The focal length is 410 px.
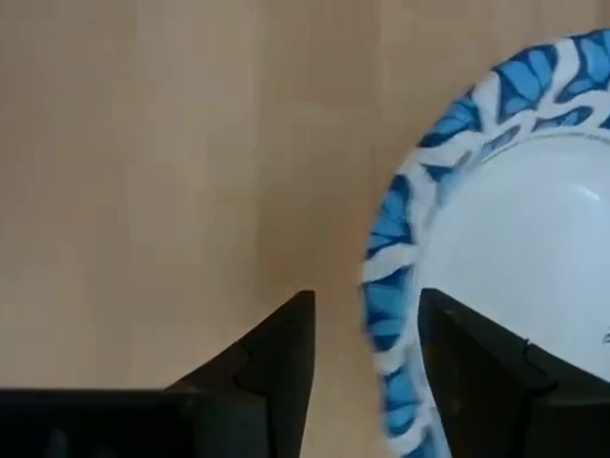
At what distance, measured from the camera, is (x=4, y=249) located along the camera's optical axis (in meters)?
0.15

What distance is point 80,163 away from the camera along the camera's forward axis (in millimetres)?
153

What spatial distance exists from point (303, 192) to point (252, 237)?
2.6cm

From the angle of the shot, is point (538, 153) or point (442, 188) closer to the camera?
point (442, 188)

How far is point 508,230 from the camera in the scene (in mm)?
167

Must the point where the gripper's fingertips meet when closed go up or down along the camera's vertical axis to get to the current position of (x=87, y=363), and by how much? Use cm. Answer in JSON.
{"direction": "down", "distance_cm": 3.0}

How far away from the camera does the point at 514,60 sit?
0.403 ft

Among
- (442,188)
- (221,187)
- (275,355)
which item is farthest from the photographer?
(221,187)

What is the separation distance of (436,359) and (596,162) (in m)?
0.13

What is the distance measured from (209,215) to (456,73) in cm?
11.5

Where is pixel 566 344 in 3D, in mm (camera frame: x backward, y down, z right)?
(-173, 50, 114)

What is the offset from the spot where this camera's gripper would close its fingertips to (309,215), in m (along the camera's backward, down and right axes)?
(-0.053, -0.026, -0.013)

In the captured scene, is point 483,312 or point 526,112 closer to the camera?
point 526,112

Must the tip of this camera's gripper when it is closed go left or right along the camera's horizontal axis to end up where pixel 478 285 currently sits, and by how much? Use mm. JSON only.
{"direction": "right", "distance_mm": 57}

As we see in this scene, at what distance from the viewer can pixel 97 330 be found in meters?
0.16

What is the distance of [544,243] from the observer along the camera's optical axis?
0.17m

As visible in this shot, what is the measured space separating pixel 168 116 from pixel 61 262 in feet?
0.22

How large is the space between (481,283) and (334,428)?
0.278 feet

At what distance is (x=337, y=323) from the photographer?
0.17 m

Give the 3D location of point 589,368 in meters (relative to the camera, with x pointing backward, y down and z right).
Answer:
(-0.174, 0.062, 0.126)

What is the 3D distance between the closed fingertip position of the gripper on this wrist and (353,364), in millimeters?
68

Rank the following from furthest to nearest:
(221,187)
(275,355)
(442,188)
(221,187), (442,188), (275,355)

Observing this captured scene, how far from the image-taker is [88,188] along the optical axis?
154mm

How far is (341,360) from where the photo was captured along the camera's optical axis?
6.53 inches

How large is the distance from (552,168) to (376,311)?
0.10m

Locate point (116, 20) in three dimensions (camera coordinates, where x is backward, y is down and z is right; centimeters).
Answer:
(-15.2, -7.5, -6.8)

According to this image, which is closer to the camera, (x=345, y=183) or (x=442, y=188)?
(x=442, y=188)
